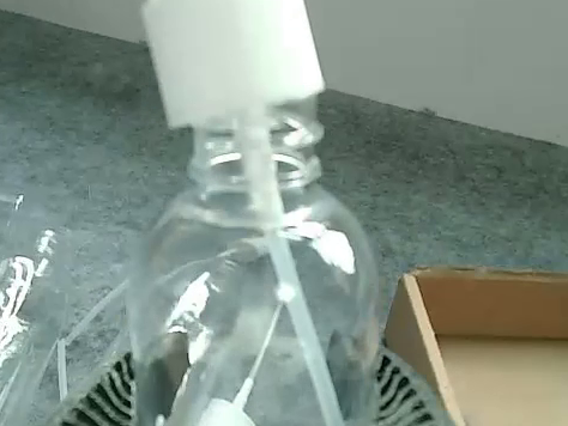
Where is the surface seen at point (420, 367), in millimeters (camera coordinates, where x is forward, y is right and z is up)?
(214, 54, -61)

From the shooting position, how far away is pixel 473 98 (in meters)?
0.432

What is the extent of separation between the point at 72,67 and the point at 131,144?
4.84 inches

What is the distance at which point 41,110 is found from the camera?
38.3 centimetres

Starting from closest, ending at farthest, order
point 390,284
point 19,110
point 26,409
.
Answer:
point 26,409 < point 390,284 < point 19,110

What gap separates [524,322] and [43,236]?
0.250m

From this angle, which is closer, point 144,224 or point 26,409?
point 26,409

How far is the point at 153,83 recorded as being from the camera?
1.426ft

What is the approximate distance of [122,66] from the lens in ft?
1.477

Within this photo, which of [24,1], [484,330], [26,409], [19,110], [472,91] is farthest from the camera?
[24,1]

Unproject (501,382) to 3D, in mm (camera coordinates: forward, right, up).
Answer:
(248, 99, -77)

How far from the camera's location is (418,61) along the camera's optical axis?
1.404ft

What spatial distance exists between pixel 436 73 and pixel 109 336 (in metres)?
0.318

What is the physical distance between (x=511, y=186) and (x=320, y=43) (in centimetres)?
18.3

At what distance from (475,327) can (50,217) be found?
0.761ft

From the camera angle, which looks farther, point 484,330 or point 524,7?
point 524,7

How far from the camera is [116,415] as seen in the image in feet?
0.291

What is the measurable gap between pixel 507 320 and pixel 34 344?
0.724 feet

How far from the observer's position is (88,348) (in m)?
0.235

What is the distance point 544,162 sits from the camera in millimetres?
410

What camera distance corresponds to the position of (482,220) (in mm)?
345

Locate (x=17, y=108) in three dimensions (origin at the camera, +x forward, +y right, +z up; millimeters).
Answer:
(382, -190, 75)

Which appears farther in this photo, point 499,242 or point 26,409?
point 499,242
